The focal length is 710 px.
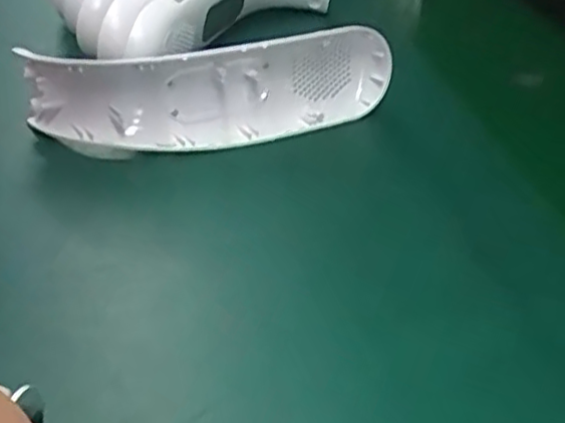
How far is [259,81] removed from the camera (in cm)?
39.1

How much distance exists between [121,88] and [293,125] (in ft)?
0.313

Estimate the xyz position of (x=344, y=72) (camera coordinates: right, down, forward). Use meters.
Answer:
(0.036, -0.080, 0.407)

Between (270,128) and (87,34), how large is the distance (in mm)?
129

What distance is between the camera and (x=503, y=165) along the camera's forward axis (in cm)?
43.8

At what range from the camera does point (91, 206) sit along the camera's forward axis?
385mm

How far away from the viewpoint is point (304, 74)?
1.300ft

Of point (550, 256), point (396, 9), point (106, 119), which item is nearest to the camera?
point (550, 256)

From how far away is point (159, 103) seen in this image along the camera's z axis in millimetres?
372

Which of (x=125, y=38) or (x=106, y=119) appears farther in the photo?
(x=125, y=38)

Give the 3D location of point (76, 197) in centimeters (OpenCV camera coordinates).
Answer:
(-11.2, -0.7, 38.3)

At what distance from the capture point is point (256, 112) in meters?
0.393

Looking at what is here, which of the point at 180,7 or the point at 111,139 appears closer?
the point at 111,139

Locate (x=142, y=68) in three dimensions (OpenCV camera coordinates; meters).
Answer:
(-0.069, -0.071, 0.347)

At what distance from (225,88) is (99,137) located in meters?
0.072

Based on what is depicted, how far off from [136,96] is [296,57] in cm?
8.9

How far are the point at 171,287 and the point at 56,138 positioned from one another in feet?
0.334

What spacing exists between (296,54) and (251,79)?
28 millimetres

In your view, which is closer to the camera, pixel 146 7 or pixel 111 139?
pixel 111 139

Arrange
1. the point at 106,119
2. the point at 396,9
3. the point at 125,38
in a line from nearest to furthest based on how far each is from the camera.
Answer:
the point at 106,119 < the point at 125,38 < the point at 396,9

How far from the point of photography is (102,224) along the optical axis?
38.9 cm

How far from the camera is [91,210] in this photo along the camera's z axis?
38.6 centimetres

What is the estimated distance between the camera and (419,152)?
380 mm
